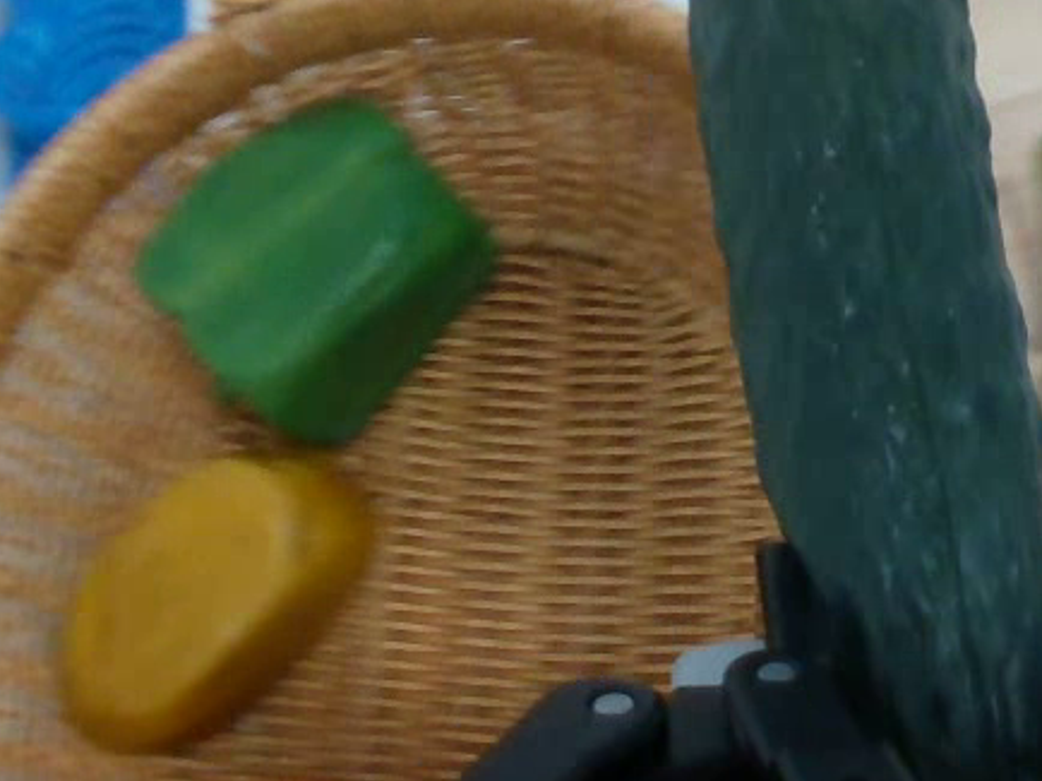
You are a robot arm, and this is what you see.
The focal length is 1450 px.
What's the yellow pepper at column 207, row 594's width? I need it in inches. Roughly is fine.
2 inches

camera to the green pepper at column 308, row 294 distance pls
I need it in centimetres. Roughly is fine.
35 centimetres

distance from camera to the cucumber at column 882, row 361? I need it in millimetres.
161 millimetres

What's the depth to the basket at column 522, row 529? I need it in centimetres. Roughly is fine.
38 centimetres

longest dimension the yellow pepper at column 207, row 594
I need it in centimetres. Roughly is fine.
9 centimetres

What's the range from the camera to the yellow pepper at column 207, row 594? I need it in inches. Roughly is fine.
14 inches

